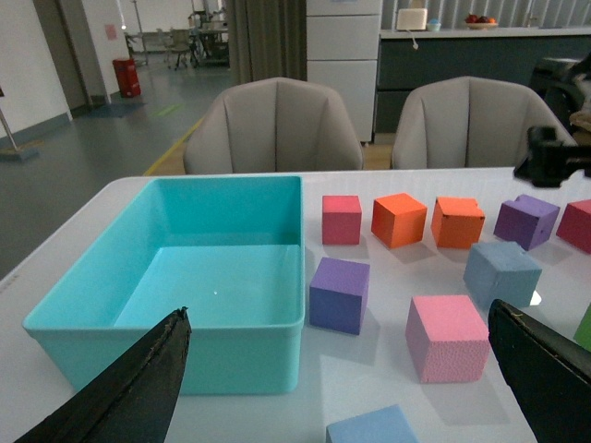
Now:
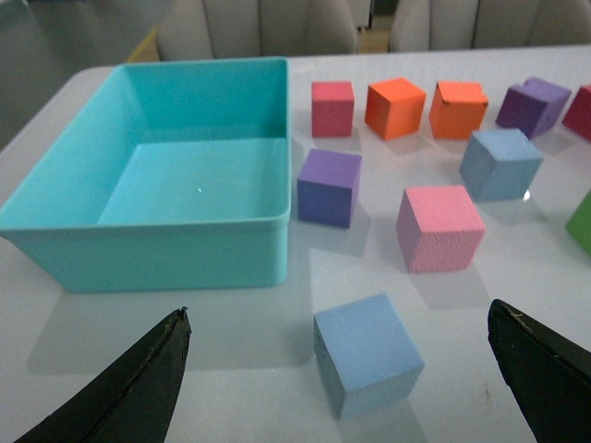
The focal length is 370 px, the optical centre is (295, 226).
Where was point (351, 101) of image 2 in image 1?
[358, 212]
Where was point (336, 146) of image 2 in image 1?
[345, 253]
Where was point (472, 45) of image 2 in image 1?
[466, 164]
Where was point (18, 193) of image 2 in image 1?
[51, 293]
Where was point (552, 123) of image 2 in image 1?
[547, 235]
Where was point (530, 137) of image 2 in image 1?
[527, 249]
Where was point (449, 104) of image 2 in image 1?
[448, 217]
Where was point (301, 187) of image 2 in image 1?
[313, 294]
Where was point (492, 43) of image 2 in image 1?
[484, 162]
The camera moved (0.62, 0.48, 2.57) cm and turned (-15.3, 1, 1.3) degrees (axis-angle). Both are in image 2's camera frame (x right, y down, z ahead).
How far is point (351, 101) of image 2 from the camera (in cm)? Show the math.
Match in image 1: (358, 212)
Lens distortion: small
With the camera's turn undone = (358, 212) rotated by (15.3, -1, -1.3) degrees = (353, 108)
Disparity in y = 108 − 101 = 7 px, too small to triangulate
Depth by eye ≈ 49.8 cm
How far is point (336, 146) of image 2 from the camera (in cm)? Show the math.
Match in image 1: (345, 253)
Lens distortion: small
With the camera's turn undone = (345, 253) rotated by (15.3, -1, -1.3) degrees = (339, 152)
Disparity in y = 152 − 146 = 6 px, too small to triangulate
Depth by eye ≈ 52.8 cm
